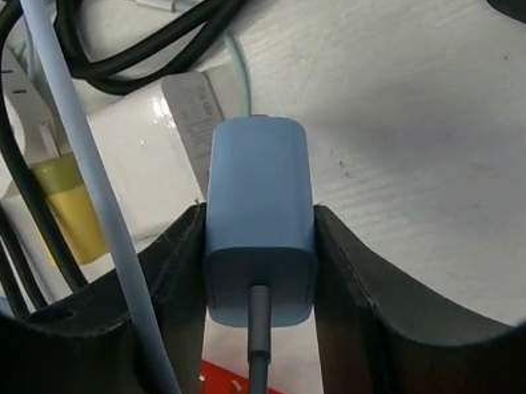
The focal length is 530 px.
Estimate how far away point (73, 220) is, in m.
0.209
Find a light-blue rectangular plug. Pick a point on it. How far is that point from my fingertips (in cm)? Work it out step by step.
Where the fingertips would meet: at (260, 218), depth ≈ 14.9 cm
Light-blue rectangular plug: at (259, 193), depth ≈ 13.3 cm
Forward = object depth - fingertip depth = 13.3 - 14.9 = -1.6 cm
Right of the fingertips ≈ 0.0 cm
Down from the fingertips ≈ -0.8 cm
Straight-line distance = √(forward² + right² + down²) = √((-1.6)² + 0.0² + (-0.8)²) = 1.8 cm
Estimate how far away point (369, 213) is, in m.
0.196
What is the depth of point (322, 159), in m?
0.198
